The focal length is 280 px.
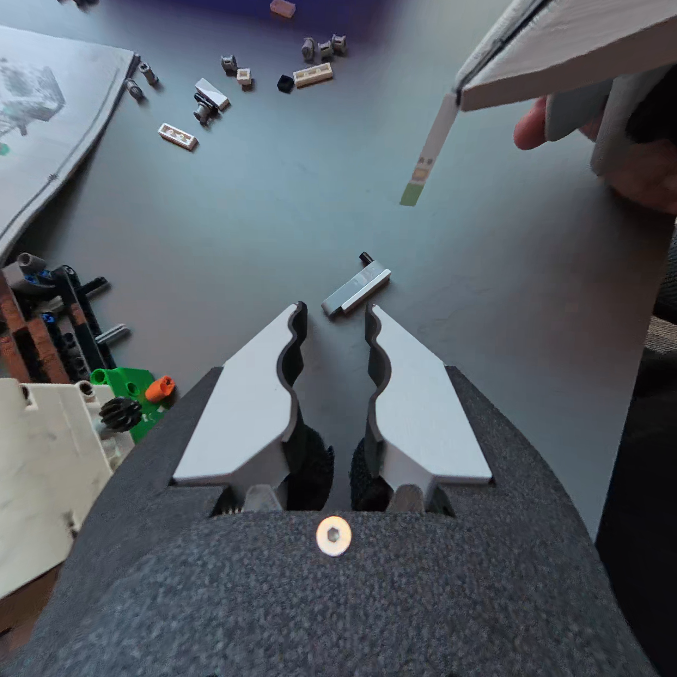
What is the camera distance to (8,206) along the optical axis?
0.536ft

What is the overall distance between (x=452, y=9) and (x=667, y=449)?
29.2 cm

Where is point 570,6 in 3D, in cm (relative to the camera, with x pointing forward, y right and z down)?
(5.9, 4.8, -6.9)

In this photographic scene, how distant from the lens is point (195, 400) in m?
0.082

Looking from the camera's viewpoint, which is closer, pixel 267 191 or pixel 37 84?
pixel 267 191

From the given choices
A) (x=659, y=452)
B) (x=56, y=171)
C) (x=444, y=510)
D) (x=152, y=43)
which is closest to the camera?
(x=444, y=510)

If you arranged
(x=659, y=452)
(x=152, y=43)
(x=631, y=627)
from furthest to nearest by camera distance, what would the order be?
(x=152, y=43)
(x=659, y=452)
(x=631, y=627)

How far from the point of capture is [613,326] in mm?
146

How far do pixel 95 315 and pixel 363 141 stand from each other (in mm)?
187

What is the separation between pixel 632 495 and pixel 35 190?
1.230ft

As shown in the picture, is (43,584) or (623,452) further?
(623,452)

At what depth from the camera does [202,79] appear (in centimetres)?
18.1

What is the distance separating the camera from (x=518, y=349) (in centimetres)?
14.7

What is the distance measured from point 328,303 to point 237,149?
0.384 feet

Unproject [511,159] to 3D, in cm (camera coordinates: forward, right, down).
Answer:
(16.4, 10.0, -10.4)

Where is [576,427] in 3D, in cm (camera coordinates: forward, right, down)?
(13.9, 11.7, 4.4)

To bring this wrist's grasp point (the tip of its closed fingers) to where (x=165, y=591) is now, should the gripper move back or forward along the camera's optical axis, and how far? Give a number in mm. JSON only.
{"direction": "back", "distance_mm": 109}

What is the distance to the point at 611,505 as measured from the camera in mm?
151

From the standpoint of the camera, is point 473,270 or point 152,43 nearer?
point 473,270

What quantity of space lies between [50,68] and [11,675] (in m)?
0.316

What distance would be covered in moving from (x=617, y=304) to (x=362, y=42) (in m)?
0.219

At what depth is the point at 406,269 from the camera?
6.19 inches

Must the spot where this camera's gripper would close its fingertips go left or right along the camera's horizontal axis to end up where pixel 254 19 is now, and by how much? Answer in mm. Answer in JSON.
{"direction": "left", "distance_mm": 57}

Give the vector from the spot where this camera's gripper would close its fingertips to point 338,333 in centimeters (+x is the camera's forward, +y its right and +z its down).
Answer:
(0.1, 0.0, 1.1)

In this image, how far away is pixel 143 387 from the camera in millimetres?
141

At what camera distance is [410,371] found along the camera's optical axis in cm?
9.3

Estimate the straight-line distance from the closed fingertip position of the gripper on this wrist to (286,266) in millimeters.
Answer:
41
